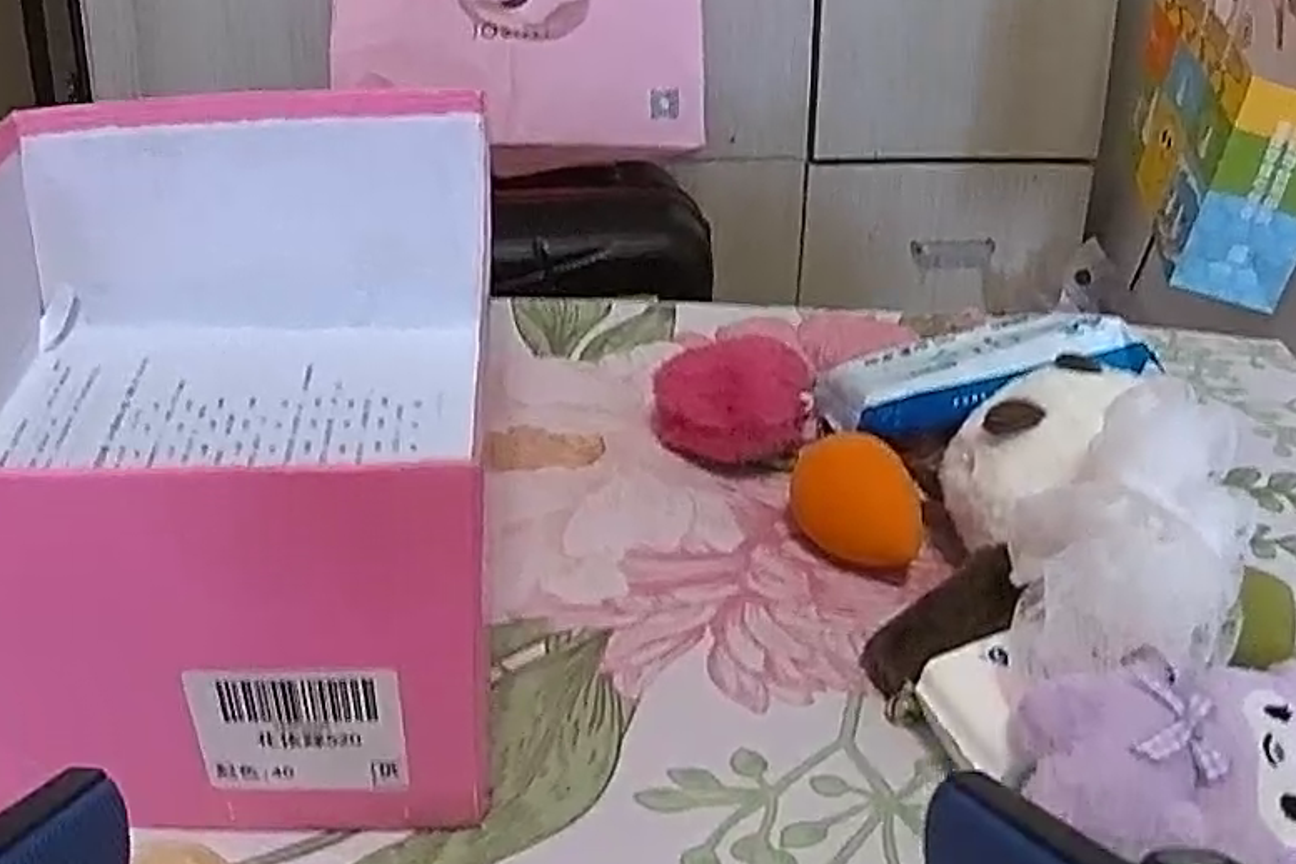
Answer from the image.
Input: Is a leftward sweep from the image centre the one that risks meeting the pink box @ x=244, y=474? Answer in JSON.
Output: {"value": "yes"}
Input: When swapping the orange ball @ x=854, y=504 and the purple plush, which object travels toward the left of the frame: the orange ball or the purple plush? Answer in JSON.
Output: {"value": "the purple plush"}
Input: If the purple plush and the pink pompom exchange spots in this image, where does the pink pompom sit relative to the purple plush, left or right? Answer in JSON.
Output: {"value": "right"}
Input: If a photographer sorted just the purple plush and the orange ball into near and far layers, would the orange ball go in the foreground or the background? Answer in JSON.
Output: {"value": "the background"}
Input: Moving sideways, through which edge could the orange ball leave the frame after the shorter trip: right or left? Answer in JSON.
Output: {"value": "right"}
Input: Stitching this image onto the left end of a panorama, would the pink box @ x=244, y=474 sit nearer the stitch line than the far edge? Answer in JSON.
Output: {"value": "no"}
